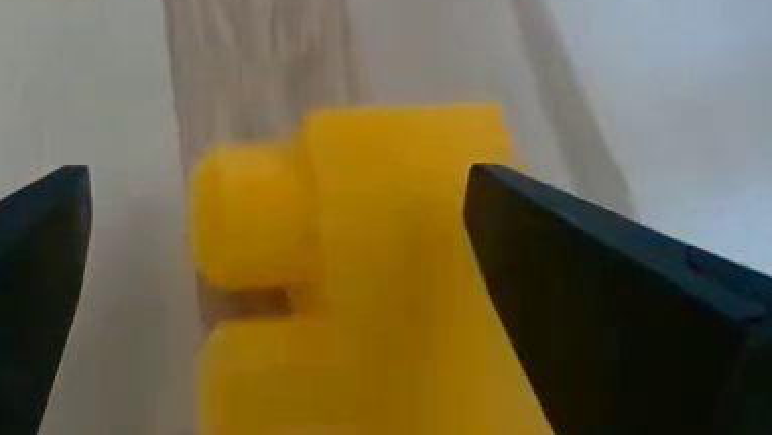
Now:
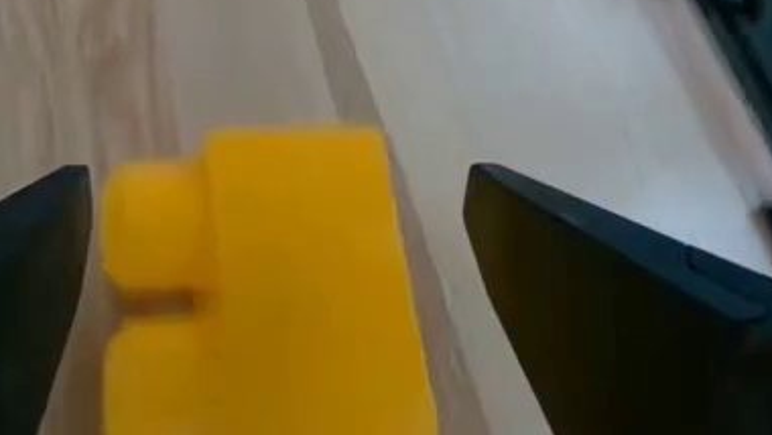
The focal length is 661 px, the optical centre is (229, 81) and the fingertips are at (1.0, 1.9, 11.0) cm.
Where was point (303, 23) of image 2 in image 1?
[504, 17]
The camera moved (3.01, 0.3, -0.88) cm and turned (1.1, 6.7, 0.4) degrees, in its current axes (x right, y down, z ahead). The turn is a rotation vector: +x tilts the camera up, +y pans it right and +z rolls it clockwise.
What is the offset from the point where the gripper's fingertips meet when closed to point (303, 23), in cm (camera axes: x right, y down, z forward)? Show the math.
Same point in image 1: (504, 17)
Lens distortion: small
With the camera's turn undone = (504, 17) rotated by (-1.1, -6.7, -0.4) degrees = (416, 31)
Disparity in x = 416 - 303 = 113 px
Pixels from centre = 416 - 229 = 187 px
Depth = (focal length × move right - pixels from centre × move ahead) / disparity = (661 × 3.01 - 187 × (-0.88)) / 113 = (1989.61 - (-164.56)) / 113 = 2154.17 / 113 = 19.1 cm
Right of the camera = (x - centre x) × depth / focal length = (303 - 229) × 19.1 / 661 = 2.1 cm
Down from the camera = (y - centre y) × depth / focal length = (23 - 81) × 19.1 / 661 = -1.7 cm
From the fingertips = (right, down, depth) - fingertips = (2.1, -1.7, 19.1) - (1.0, 1.9, 11.0) = (1.1, -3.6, 8.1) cm
Between the fingers? no
